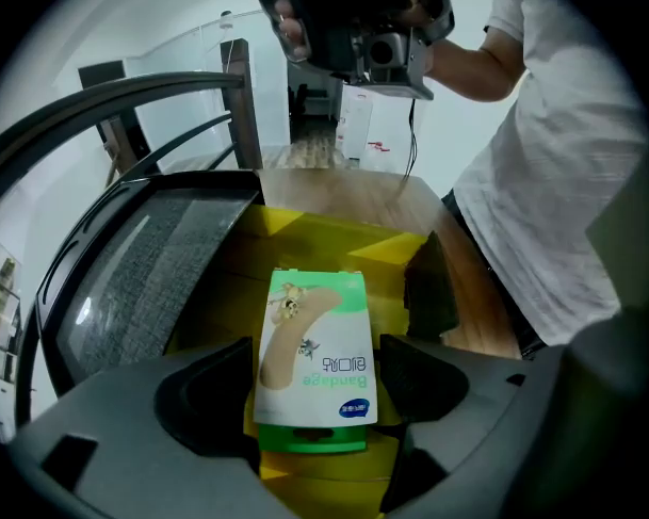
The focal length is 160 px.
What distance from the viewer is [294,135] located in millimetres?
3232

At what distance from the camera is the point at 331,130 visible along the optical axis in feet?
11.713

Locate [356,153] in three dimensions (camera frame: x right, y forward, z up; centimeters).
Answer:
(52.3, 231.5, 169.6)

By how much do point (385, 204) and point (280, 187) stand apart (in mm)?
172

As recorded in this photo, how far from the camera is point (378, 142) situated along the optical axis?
1.377 meters

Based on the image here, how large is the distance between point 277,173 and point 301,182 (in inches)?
2.37

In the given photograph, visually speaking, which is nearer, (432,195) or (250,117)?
(432,195)

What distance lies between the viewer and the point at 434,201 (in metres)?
0.262

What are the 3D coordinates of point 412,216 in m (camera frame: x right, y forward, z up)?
(0.136, 0.229, 0.066)

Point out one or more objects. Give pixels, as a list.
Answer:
- grey woven panel (158,276)
- small package (315,340)
- yellow container (329,232)

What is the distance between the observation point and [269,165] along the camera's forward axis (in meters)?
2.272

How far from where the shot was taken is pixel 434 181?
4.036 feet

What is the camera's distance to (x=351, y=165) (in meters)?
2.277

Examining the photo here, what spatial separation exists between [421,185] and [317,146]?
3.253 metres

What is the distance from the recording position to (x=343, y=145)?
88.88 inches

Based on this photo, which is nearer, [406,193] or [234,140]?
[406,193]

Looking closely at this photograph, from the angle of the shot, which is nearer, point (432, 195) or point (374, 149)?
point (432, 195)

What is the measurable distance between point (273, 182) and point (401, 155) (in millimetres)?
1616
